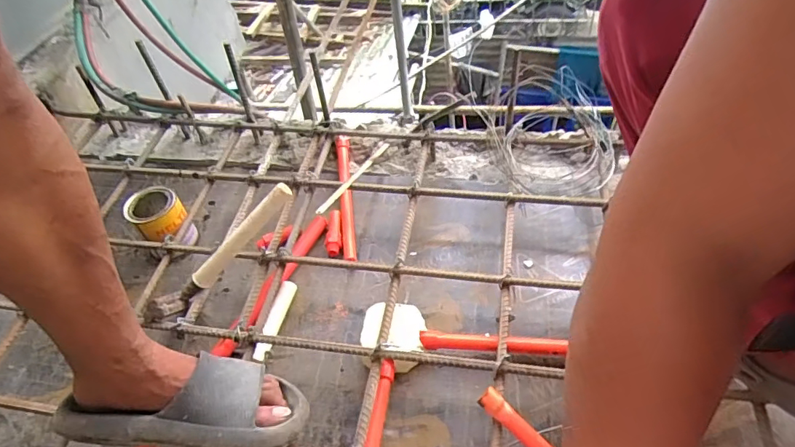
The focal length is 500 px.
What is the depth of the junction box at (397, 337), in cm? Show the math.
Edges: (398, 303), (398, 373)
True span ≈ 9.9 cm
Span in pixels = 373 − 303 = 70 px
Depth = focal length × true span ÷ span in pixels = 500 × 9.9 ÷ 70 = 70.7 cm
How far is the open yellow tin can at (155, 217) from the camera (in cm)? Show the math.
Edges: (134, 193), (175, 234)
True span ≈ 9.9 cm
Span in pixels = √((175 − 134)² + (234 − 193)²) = 58 px
Depth = focal length × true span ÷ span in pixels = 500 × 9.9 ÷ 58 = 85.3 cm
